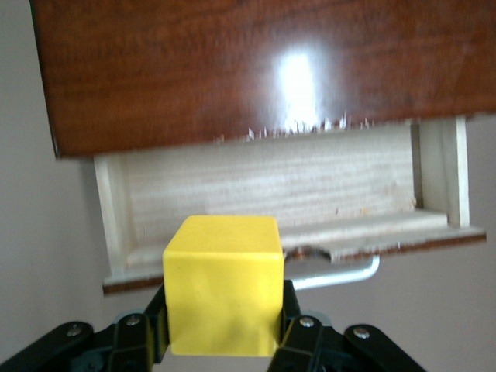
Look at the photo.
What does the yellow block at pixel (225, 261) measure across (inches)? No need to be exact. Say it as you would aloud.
two inches
